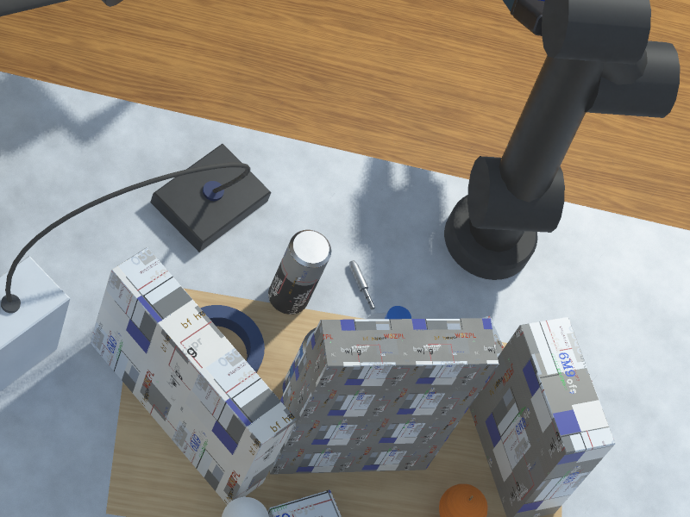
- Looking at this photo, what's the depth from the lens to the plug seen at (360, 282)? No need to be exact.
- 2.6 metres.
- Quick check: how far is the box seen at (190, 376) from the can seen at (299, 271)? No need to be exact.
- 0.2 metres.
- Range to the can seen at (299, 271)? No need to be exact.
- 2.5 metres.
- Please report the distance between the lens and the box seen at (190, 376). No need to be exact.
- 2.3 metres.
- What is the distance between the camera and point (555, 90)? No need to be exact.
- 2.4 metres.
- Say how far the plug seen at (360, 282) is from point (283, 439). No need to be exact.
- 0.3 metres.
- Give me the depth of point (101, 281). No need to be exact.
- 2.5 metres.
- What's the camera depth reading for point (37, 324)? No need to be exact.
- 2.4 metres.
